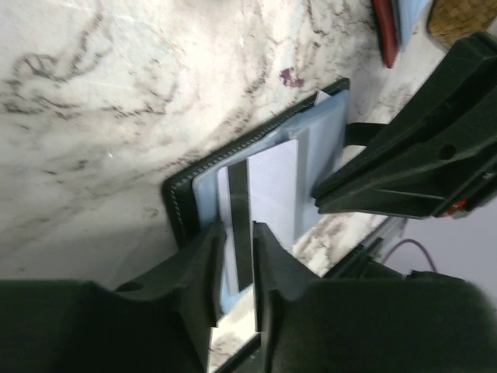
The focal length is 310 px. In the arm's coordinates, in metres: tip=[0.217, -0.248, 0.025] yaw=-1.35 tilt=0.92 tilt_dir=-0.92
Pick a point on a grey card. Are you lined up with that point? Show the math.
Grey card: at (271, 183)
Spot straight below the gripper: (228, 224)
Offset right in the image ≈ 0.032 m
Offset up in the image ≈ 0.010 m
Image right, in the arm's axes = (cos(yaw), sin(yaw)) = (cos(-1.35), sin(-1.35)) = (0.219, -0.976)
Image up, in the arm's axes = (-sin(yaw), cos(yaw)) = (0.976, 0.219)
Move = offset right * image right + offset up * image up = 0.032 * (0.219, -0.976) + 0.010 * (0.976, 0.219) = (0.017, -0.029) m
Target = tip + move = (0.217, -0.248) + (0.017, -0.029) = (0.234, -0.277) m
Distance to move = sqrt(0.017^2 + (-0.029)^2) = 0.034 m
Lined up (within 0.02 m)? 0.034 >= 0.02, so no
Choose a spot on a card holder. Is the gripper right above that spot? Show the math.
Card holder: at (175, 201)
Spot straight below the gripper: (228, 224)
Offset right in the image ≈ -0.025 m
Offset up in the image ≈ 0.024 m
Image right, in the arm's axes = (cos(yaw), sin(yaw)) = (cos(-1.35), sin(-1.35)) = (0.219, -0.976)
Image up, in the arm's axes = (-sin(yaw), cos(yaw)) = (0.976, 0.219)
Move = offset right * image right + offset up * image up = -0.025 * (0.219, -0.976) + 0.024 * (0.976, 0.219) = (0.018, 0.030) m
Target = tip + move = (0.217, -0.248) + (0.018, 0.030) = (0.235, -0.218) m
Distance to move = sqrt(0.018^2 + 0.030^2) = 0.035 m
Lined up (within 0.02 m)? 0.035 >= 0.02, so no
